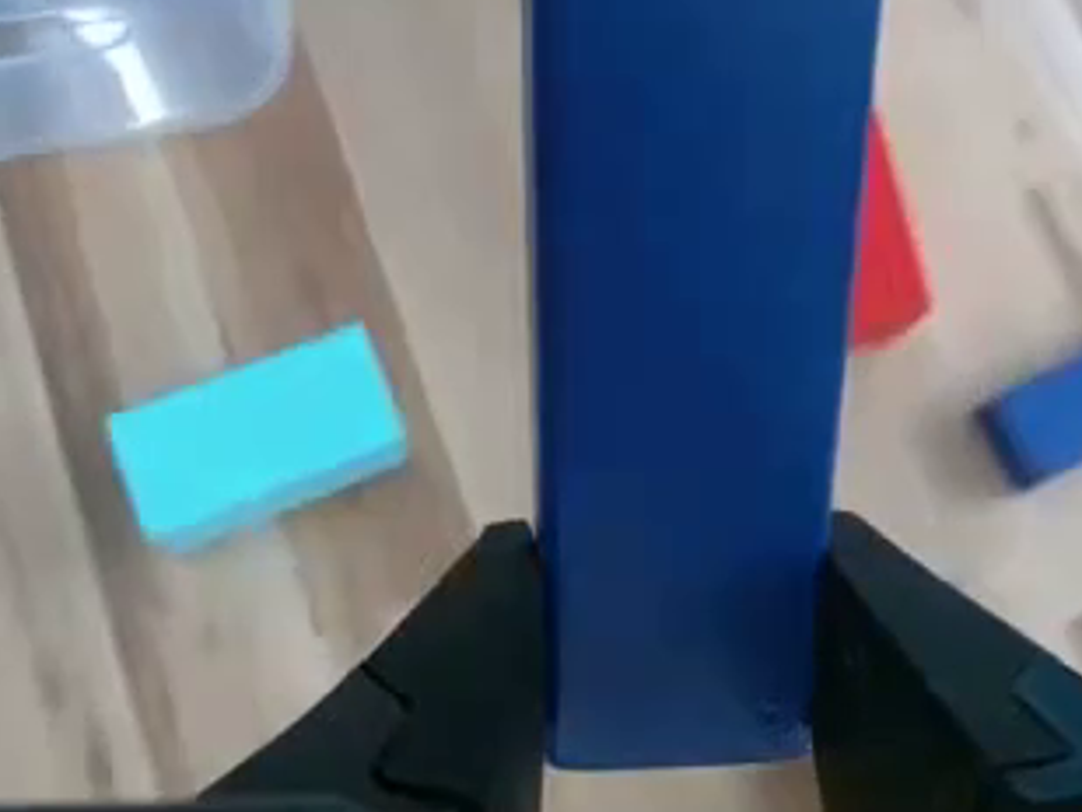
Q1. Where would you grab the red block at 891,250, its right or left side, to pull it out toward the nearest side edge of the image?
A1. Right

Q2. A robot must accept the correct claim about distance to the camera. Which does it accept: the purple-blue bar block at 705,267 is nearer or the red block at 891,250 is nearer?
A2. The purple-blue bar block is nearer

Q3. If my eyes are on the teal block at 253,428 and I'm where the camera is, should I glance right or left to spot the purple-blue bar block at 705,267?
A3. Right

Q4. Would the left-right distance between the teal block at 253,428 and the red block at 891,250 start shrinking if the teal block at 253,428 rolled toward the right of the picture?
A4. Yes

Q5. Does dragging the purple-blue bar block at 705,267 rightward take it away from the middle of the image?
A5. Yes

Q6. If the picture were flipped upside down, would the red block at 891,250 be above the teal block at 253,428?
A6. No

